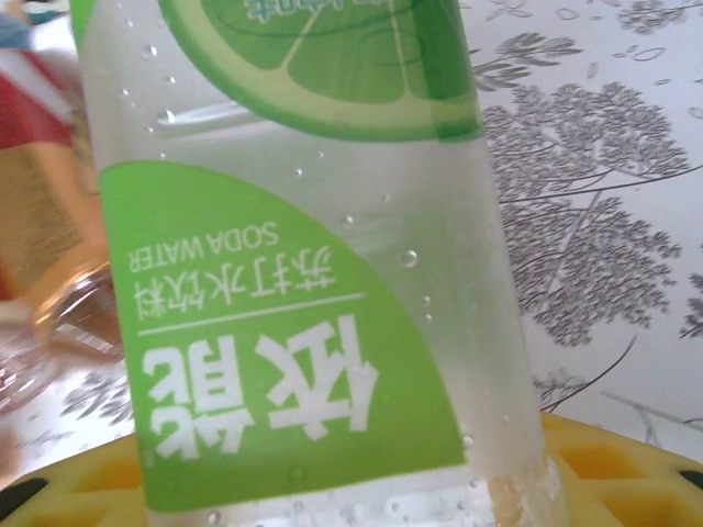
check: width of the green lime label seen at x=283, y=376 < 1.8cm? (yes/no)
No
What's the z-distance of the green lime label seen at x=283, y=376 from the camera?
Around 5.5cm.
